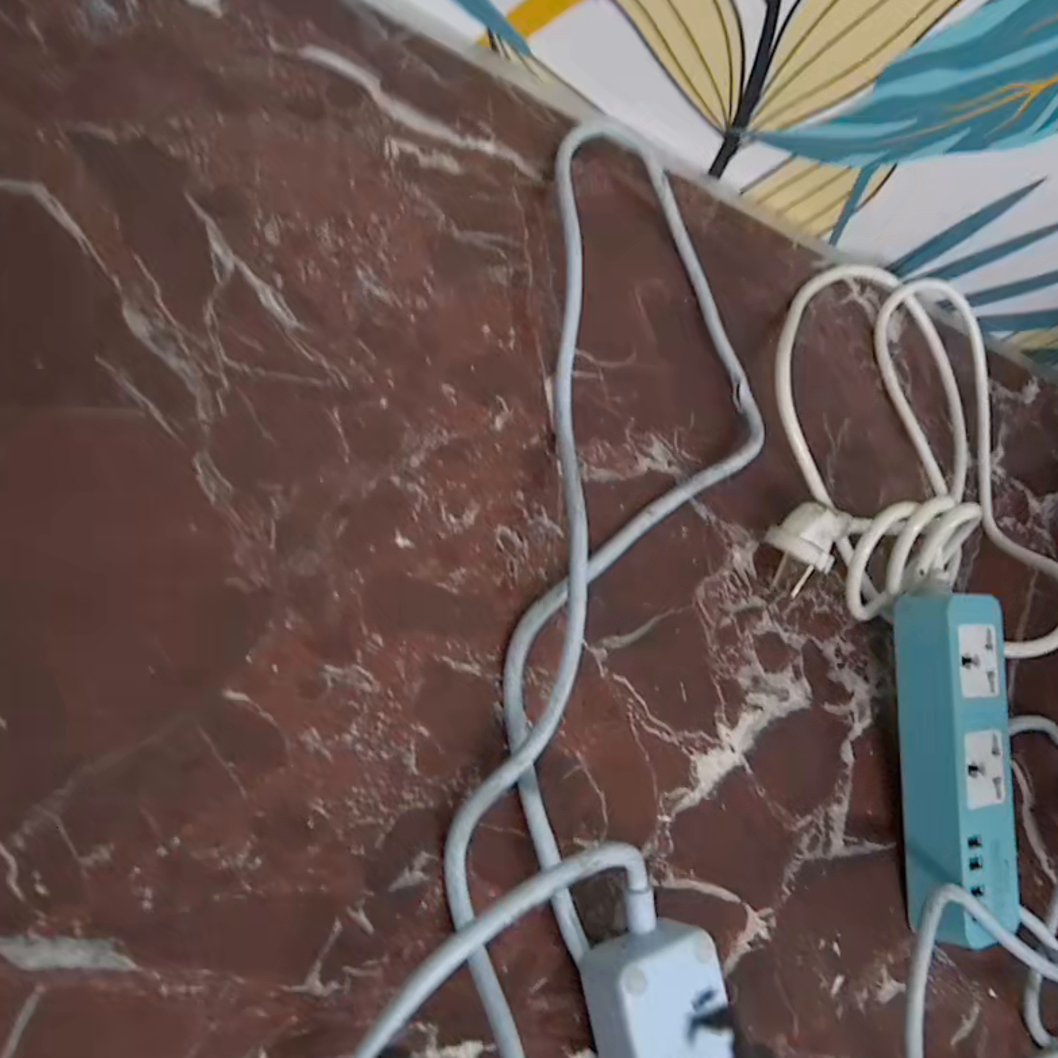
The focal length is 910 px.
Query: Looking at the power strip seen at (953, 712), how wide is it, in mm? Tell me briefly.
Result: Probably around 54 millimeters.
Query: From the camera, how far is the power strip seen at (953, 712), in mm? Tell me briefly.
Result: Roughly 441 millimeters from the viewpoint.
